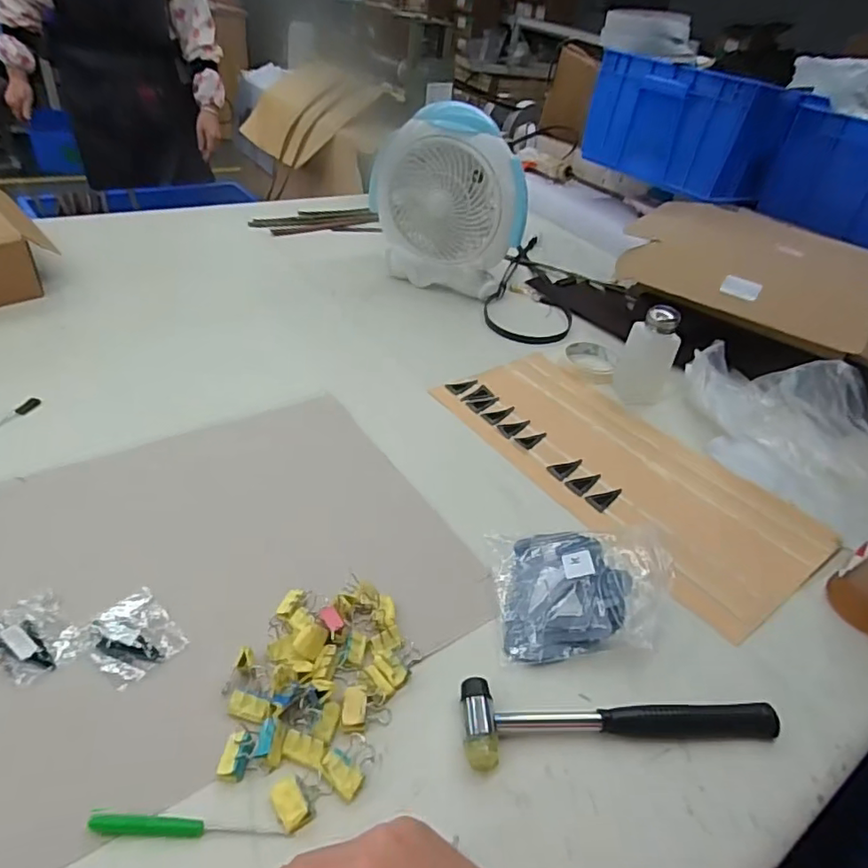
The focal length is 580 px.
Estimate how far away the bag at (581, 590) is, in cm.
50.9
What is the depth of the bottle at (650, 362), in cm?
77.4
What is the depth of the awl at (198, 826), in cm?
35.6
